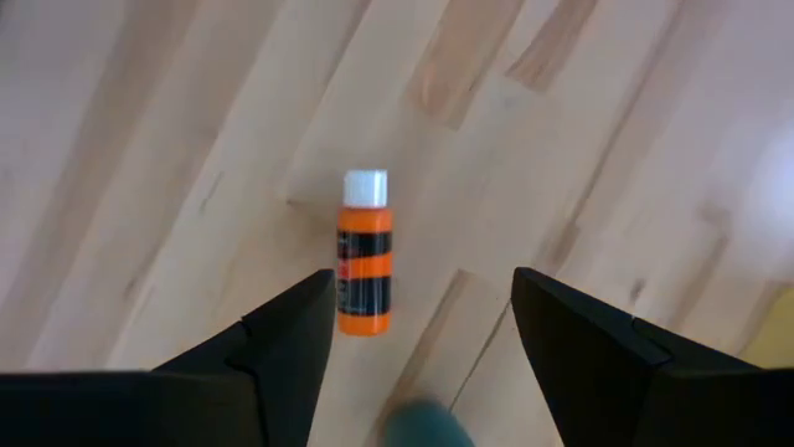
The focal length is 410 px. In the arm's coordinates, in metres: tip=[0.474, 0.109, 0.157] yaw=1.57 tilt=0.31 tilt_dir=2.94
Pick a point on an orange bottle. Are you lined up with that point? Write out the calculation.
Orange bottle: at (362, 256)
Spot straight below the gripper: (395, 234)
Gap right in the image ≈ -0.021 m
Gap up in the image ≈ -0.009 m
Image right, in the arm's axes = (cos(yaw), sin(yaw)) = (cos(1.57), sin(1.57)) = (0.001, 1.000)
Image up, in the arm's axes = (-sin(yaw), cos(yaw)) = (-1.000, 0.001)
Move = gap right × image right + gap up × image up = -0.021 × (0.001, 1.000) + (-0.009) × (-1.000, 0.001) = (0.009, -0.021) m
New position = tip + move = (0.474, 0.109) + (0.009, -0.021) = (0.483, 0.088) m
Distance to move = √(0.009² + (-0.021)²) = 0.023 m
Lined up (within 0.02 m)? 0.023 ≥ 0.02, so no
